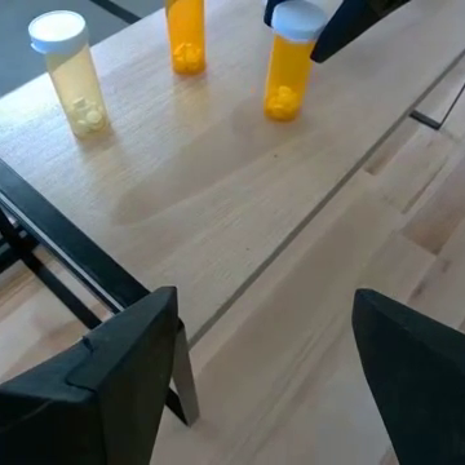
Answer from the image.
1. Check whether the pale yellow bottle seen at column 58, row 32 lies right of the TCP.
no
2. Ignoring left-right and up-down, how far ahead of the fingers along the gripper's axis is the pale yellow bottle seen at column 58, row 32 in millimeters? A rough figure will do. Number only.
114
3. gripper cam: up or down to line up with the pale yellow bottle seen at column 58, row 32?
up
